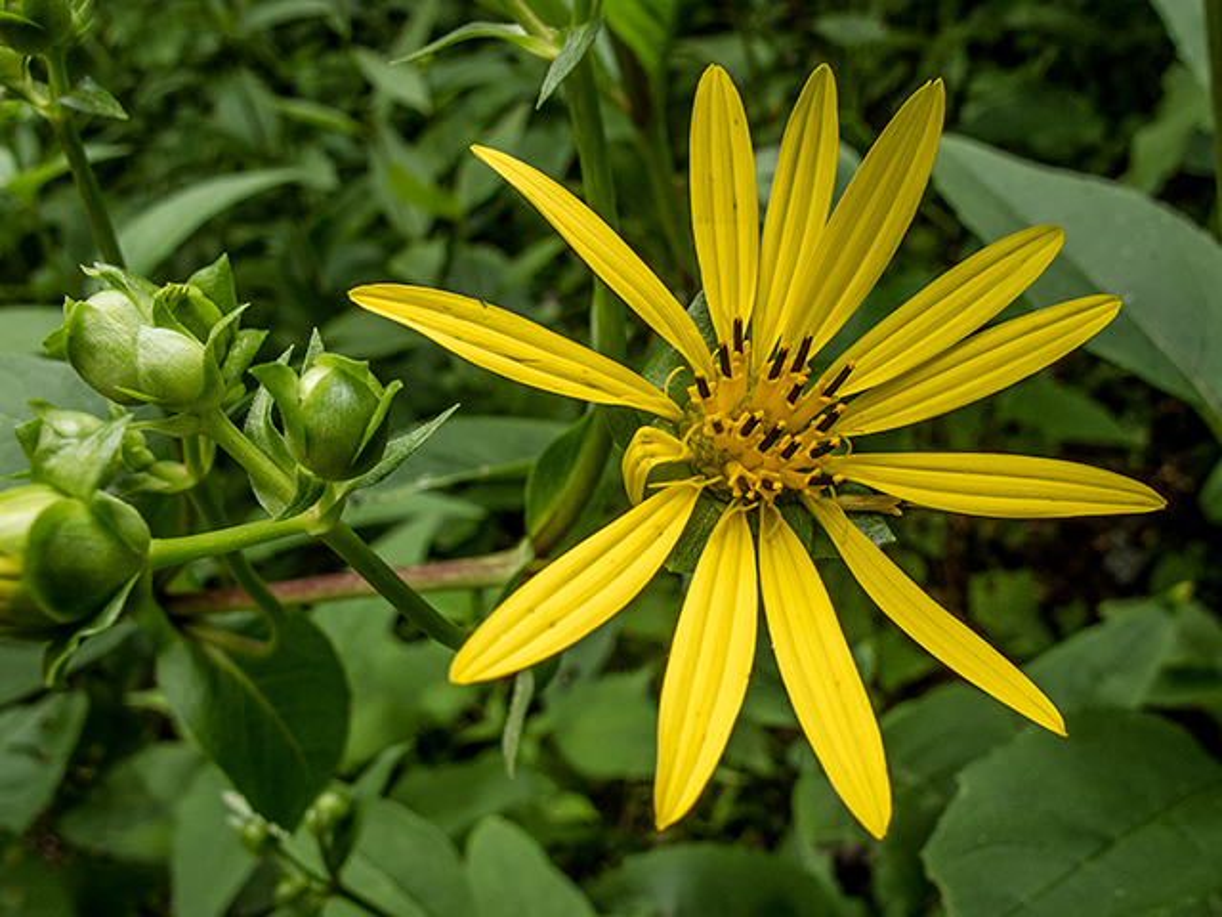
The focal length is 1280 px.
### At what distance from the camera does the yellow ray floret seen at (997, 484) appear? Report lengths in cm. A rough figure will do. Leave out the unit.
11

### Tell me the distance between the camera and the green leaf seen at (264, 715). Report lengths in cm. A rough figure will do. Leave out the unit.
13

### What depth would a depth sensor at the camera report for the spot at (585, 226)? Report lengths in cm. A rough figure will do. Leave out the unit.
11

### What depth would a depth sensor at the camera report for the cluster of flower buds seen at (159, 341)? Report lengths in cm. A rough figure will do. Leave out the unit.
10

